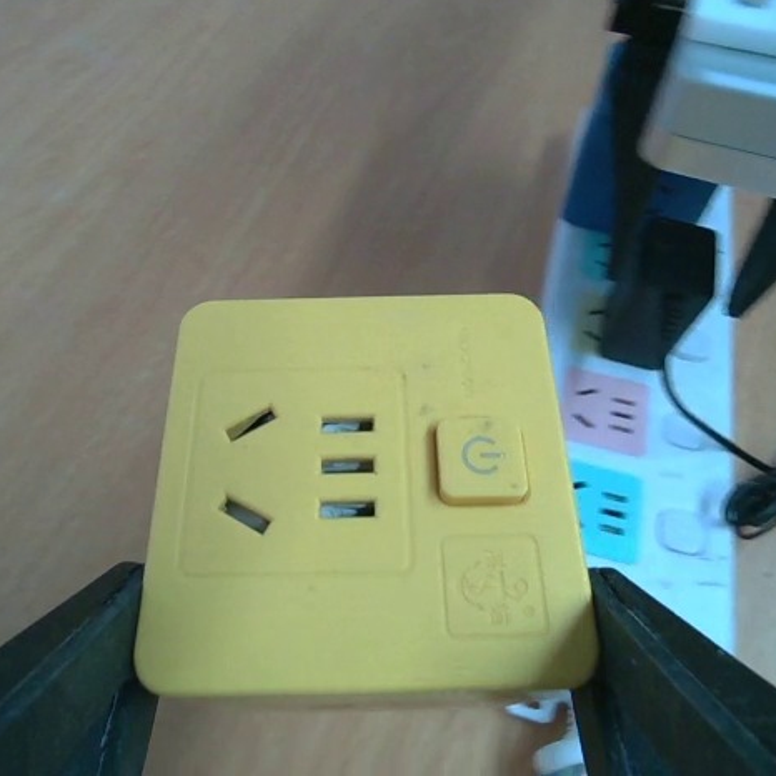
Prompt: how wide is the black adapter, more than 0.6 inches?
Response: yes

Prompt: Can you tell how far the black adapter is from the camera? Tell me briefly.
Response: Looks like 8.9 inches.

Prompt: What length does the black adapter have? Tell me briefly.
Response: Around 2.2 inches, longest side.

